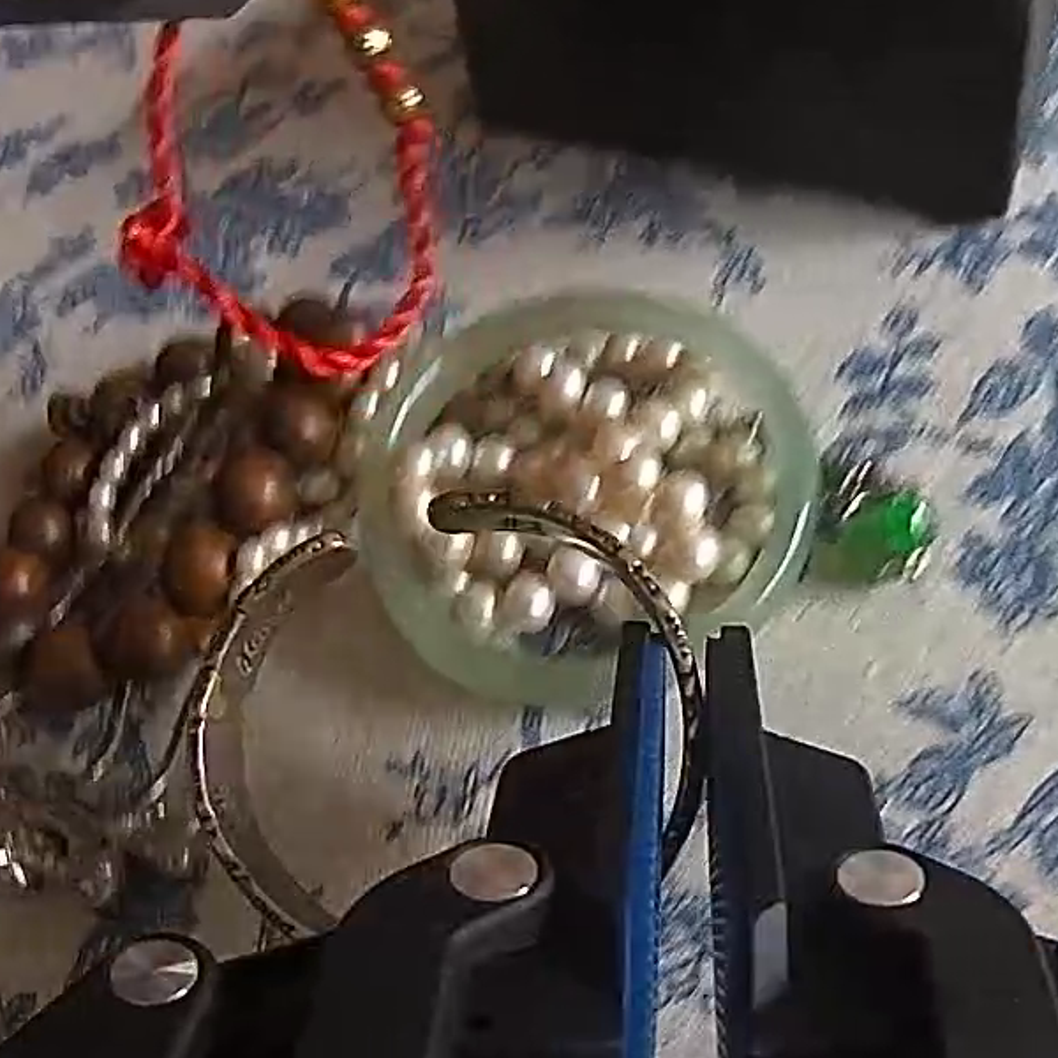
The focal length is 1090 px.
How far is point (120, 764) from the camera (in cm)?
14.4
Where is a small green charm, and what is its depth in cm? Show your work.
Pixel: (870, 521)
Endpoints: (867, 586), (882, 470)
Size in pixels = sqrt((882 - 867)^2 + (586 - 470)^2) = 117 px
Actual size ≈ 1.8 cm
Distance = focal length * actual size / size in pixels = 1090 * 1.8 / 117 = 16.8 cm
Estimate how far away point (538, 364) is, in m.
0.177
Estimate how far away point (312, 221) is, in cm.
23.8
